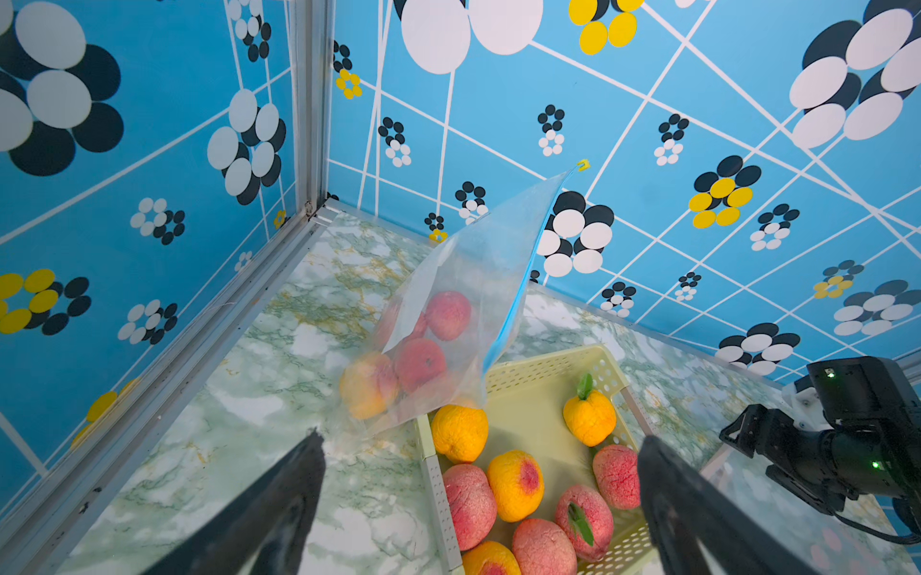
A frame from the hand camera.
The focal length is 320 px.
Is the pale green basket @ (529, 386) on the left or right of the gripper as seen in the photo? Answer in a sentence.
The pale green basket is positioned to the gripper's right.
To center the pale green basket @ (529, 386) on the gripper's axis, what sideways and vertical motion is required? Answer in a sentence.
The in-plane displacement from the gripper axis to the pale green basket @ (529, 386) amounts to 0.081 m right and 0.275 m down.
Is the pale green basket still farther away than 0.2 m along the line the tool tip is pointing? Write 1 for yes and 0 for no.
1
